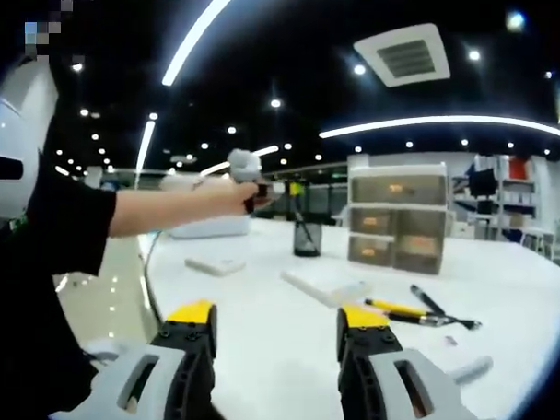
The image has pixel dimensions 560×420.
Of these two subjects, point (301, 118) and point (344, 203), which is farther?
point (344, 203)

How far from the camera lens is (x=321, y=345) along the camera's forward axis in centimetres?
15.4

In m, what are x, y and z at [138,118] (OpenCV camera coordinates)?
(-3.013, -1.995, 3.029)

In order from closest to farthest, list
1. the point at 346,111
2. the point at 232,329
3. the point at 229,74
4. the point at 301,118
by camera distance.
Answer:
the point at 232,329 → the point at 229,74 → the point at 346,111 → the point at 301,118

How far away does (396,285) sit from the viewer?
28.4cm

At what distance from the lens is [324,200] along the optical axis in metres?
5.505

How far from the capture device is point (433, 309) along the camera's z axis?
0.575 feet

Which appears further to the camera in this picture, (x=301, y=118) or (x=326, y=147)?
(x=326, y=147)

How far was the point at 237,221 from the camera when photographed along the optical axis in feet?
2.755

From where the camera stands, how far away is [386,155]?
16.038ft

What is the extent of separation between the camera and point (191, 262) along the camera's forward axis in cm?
37.7

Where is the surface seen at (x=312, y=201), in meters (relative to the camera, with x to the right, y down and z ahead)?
(0.941, -0.254, 5.588)

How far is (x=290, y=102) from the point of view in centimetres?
318.5

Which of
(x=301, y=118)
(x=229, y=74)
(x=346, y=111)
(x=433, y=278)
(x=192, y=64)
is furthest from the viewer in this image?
(x=301, y=118)

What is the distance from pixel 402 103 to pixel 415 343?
3754mm

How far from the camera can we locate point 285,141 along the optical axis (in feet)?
16.171

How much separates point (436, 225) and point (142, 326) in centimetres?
188.5

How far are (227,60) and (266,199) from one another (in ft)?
8.493

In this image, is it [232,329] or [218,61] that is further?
[218,61]

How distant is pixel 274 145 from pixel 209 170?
202.1 centimetres

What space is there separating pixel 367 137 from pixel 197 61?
13.692 ft

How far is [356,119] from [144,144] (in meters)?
5.260

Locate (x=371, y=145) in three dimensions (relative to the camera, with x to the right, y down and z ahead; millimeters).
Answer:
(2547, -1804, 4824)
